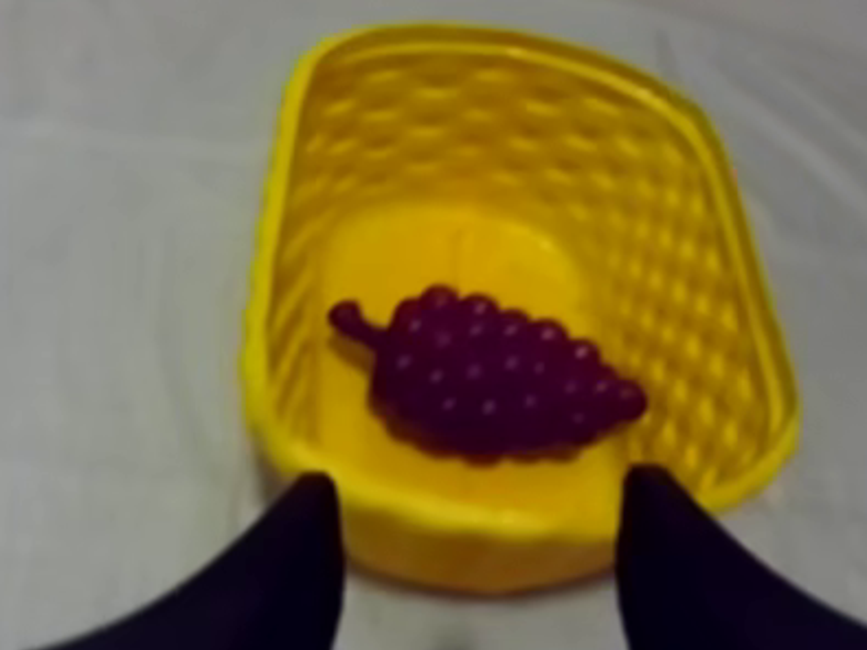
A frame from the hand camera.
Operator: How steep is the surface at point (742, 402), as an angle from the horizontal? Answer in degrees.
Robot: 76 degrees.
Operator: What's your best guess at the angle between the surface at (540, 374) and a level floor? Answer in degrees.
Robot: 11 degrees.
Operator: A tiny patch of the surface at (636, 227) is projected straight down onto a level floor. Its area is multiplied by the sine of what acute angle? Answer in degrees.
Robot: 17 degrees.
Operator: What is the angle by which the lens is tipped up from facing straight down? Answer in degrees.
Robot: 35 degrees.
